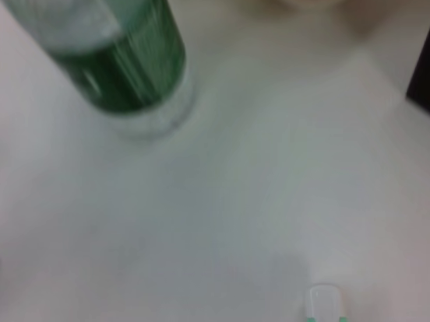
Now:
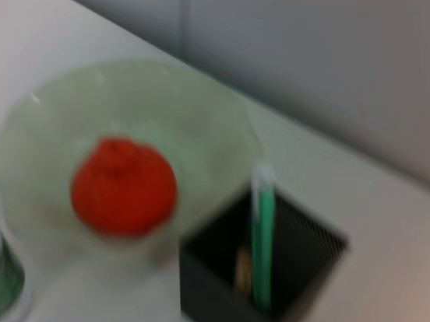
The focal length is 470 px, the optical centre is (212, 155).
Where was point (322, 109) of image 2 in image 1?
out of view
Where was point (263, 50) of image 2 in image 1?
out of view
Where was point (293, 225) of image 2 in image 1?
out of view
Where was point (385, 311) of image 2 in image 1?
out of view
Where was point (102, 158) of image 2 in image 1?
out of view
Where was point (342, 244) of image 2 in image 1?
out of view
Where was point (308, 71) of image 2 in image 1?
out of view
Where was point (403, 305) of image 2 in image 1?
out of view
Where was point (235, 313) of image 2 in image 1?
out of view
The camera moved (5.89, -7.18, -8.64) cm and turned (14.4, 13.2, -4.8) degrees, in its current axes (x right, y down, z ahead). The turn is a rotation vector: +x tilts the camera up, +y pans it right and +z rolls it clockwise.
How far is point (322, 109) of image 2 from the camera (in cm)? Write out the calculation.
In image 1: out of view, so can't triangulate
Depth by eye ~ 48.5 cm
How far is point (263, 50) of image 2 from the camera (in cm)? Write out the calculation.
In image 1: out of view, so can't triangulate
Depth by eye ~ 48.6 cm
